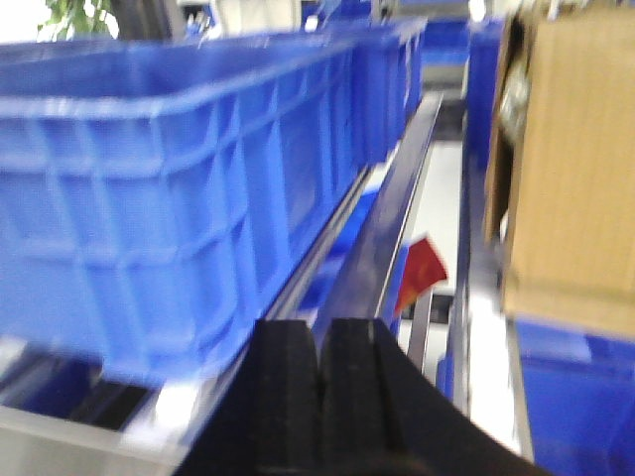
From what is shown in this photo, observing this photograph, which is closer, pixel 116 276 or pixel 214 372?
pixel 116 276

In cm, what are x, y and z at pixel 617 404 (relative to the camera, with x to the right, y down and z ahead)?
(45.2, 27.7, 75.5)

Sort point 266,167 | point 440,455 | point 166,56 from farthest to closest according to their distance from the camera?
1. point 166,56
2. point 266,167
3. point 440,455

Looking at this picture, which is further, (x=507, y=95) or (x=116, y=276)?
(x=507, y=95)

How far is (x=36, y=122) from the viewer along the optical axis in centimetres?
21.8

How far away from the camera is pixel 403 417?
84 mm

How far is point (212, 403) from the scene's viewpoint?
0.28 metres

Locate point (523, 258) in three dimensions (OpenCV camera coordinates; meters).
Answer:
(0.125, 0.022, 0.304)

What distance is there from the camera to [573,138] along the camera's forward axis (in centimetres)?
26.5

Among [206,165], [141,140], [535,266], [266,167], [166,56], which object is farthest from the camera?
[166,56]

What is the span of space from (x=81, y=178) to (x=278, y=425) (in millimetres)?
195

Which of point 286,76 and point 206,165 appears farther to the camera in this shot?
point 286,76

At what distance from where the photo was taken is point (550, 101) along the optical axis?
0.26m

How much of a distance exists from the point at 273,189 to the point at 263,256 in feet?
0.15

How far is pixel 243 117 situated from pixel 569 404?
2.444 feet

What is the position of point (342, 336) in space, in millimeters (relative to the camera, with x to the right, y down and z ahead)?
(5, 25, 105)

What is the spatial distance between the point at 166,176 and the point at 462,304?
0.24 metres

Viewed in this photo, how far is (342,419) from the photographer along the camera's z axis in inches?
3.18

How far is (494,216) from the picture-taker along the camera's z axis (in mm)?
322

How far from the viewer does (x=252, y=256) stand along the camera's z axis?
1.016ft

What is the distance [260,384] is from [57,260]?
22.1 cm

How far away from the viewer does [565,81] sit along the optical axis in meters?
0.26

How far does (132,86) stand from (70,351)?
1.491 ft
